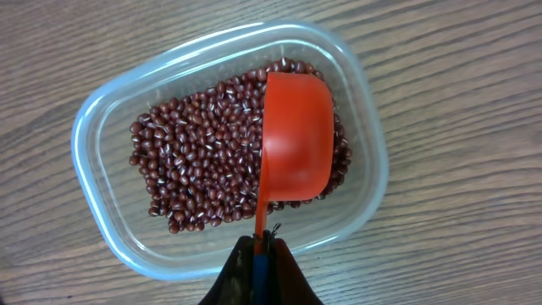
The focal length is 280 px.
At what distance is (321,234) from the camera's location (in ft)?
0.47

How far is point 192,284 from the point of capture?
0.23 metres

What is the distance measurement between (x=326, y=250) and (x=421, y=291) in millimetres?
84

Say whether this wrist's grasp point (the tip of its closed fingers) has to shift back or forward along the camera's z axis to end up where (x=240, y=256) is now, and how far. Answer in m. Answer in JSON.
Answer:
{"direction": "back", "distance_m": 0.019}

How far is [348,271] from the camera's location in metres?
0.22

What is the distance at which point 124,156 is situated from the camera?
0.22 m

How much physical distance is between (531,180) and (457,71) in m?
0.10

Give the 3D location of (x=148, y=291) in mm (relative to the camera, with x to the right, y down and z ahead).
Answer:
(-105, 123, 239)

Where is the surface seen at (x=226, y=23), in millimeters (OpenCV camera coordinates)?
(-31, -93, 199)

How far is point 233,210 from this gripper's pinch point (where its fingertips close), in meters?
0.09

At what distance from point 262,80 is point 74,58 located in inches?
6.11

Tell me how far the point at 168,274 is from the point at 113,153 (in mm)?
117

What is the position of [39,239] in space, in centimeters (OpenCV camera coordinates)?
(-20.1, 7.7, 23.9)

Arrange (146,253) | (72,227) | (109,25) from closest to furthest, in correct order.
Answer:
(146,253) < (109,25) < (72,227)

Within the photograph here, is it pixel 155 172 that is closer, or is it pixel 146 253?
pixel 146 253

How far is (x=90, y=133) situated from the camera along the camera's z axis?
0.14 meters

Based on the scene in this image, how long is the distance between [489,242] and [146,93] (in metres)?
0.27

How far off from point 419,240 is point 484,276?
0.06m

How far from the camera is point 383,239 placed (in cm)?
21.6

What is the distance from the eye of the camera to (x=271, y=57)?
162mm

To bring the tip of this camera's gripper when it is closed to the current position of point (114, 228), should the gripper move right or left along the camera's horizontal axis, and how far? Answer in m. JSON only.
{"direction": "left", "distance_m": 0.085}

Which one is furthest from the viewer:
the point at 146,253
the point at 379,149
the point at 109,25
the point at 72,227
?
the point at 72,227

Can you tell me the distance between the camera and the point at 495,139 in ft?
0.65

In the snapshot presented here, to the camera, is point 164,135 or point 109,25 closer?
point 164,135

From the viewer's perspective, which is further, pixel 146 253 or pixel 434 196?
pixel 434 196

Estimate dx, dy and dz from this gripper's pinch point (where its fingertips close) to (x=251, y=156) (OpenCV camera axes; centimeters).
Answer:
(-1.1, -3.2, 8.6)

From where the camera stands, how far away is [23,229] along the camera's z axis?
23.8 cm
